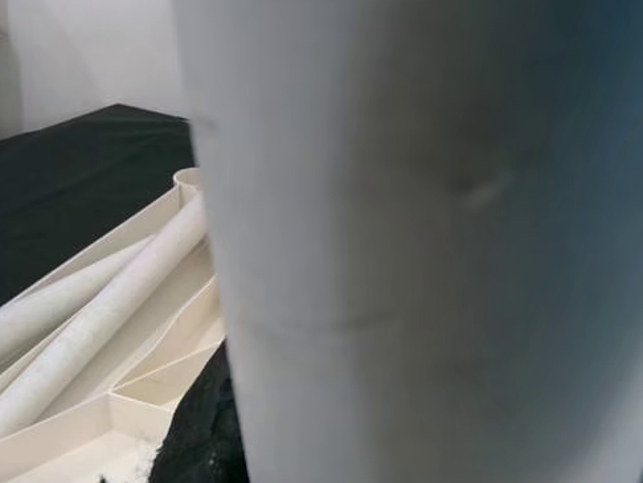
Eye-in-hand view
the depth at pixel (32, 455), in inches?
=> 12.8 in
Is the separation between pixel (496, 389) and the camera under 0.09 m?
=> yes
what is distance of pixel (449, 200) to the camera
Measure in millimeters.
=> 61 mm
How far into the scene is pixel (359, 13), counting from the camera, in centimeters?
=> 5.6 cm
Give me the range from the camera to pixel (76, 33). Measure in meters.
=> 0.886 m
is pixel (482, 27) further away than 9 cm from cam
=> no
